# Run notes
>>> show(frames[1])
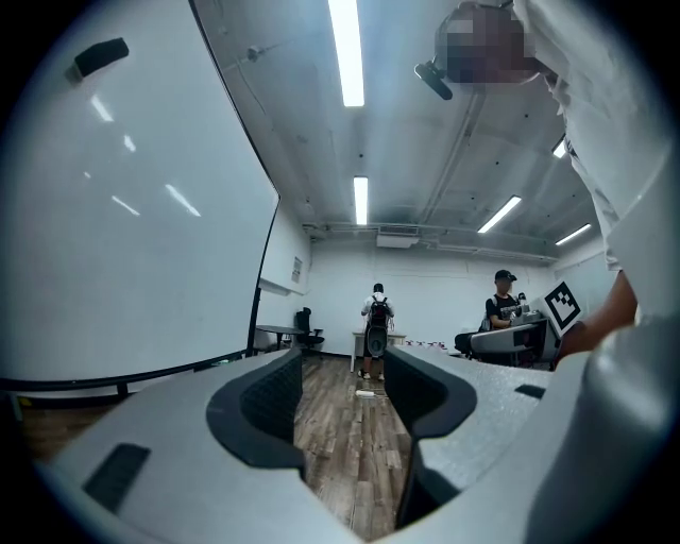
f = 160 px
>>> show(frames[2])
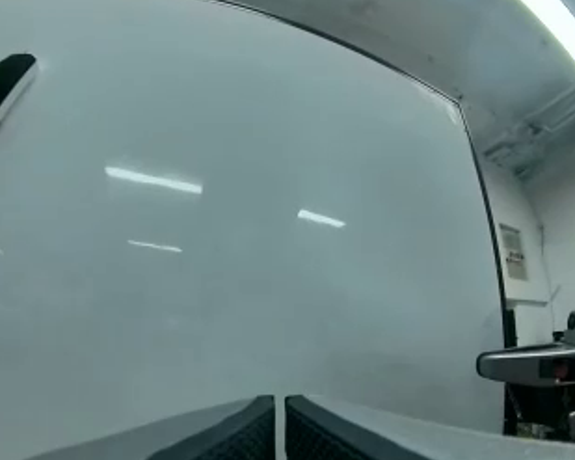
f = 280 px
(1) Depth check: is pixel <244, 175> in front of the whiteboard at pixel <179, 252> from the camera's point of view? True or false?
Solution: false
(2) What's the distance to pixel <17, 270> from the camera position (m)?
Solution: That's 0.28 m.
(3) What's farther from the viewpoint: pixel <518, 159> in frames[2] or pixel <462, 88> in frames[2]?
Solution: I'd go with pixel <518, 159> in frames[2].
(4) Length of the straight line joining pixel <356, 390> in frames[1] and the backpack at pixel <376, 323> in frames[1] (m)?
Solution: Approximately 1.08 m.
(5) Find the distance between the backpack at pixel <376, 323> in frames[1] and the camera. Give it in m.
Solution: Close to 2.54 m.
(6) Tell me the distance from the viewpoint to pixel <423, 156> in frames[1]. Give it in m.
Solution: Approximately 2.18 m.
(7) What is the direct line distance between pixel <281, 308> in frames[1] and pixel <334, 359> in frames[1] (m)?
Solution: Best guess: 1.71 m.
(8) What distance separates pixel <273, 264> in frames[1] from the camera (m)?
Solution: That's 2.73 m.
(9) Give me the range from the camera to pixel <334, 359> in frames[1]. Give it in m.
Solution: Close to 3.47 m.
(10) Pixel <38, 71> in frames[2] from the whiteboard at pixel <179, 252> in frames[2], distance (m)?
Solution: Close to 0.44 m.
